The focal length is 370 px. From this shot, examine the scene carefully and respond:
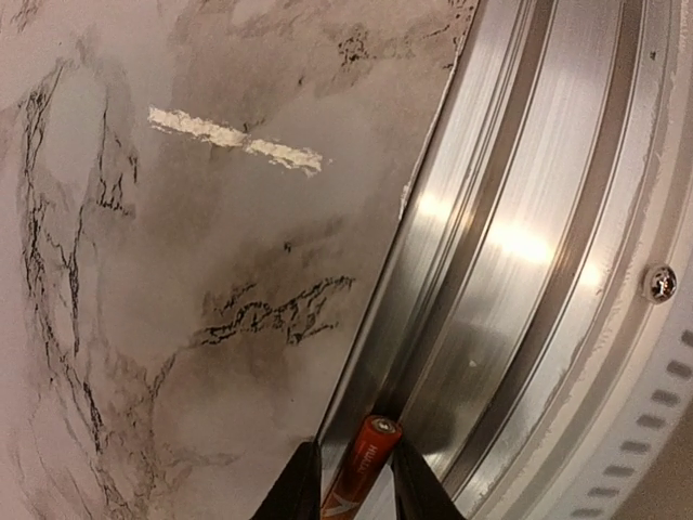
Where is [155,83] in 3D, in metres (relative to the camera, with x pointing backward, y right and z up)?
(-0.077, -0.051, 0.047)

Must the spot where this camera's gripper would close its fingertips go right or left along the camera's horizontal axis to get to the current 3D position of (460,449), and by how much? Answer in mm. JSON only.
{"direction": "right", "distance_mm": 30}

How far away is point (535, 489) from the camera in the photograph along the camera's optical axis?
95mm

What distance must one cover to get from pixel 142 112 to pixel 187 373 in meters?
0.07

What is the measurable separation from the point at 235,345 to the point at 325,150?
53 mm

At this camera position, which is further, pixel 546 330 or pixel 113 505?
pixel 113 505

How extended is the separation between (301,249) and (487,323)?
4.9 centimetres

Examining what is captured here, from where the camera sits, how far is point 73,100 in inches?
3.04

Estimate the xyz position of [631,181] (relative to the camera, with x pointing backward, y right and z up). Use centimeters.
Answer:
(-7.7, 7.5, 2.3)

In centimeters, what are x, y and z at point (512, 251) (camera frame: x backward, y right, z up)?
(-8.2, 3.8, 0.4)

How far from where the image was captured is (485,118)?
0.250ft

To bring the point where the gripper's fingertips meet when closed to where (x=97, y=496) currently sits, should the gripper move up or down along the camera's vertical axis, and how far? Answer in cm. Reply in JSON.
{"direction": "down", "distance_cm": 4.2}

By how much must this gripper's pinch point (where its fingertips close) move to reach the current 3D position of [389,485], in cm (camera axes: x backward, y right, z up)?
(-0.3, 1.0, -1.2)

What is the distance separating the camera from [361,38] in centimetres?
7.4

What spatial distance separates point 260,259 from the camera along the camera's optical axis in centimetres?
8.4

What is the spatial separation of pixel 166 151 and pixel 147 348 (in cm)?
5.4

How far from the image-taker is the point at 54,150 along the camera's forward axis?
0.263 ft

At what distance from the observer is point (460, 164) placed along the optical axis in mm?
79

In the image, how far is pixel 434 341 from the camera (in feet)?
0.28

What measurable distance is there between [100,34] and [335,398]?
12.4cm

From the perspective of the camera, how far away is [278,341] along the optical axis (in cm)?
8.8

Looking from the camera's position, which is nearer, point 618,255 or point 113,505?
point 618,255

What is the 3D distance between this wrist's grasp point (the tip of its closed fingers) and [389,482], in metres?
0.01
